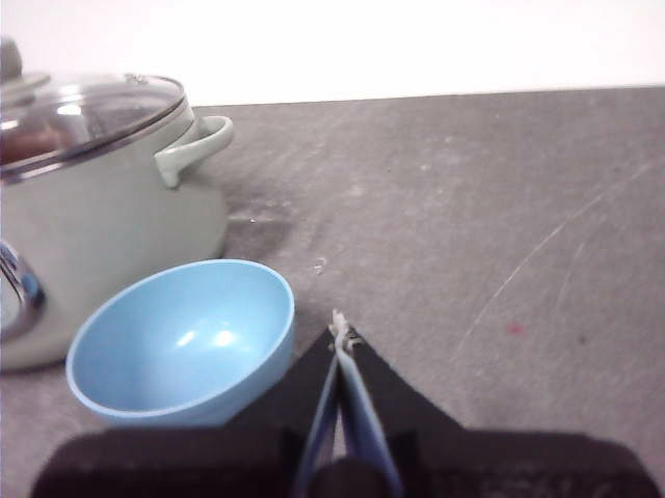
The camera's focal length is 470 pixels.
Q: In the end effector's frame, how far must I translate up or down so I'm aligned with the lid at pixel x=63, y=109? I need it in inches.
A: Up by 1.4 in
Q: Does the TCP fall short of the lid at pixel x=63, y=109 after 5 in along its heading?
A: Yes
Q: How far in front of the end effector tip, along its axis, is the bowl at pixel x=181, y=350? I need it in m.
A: 0.141 m
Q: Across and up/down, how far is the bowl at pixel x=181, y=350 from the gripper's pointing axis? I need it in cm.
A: Left by 10.1 cm; down by 9.7 cm
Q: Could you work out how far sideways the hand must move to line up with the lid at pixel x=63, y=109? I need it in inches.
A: Left by 9.6 in
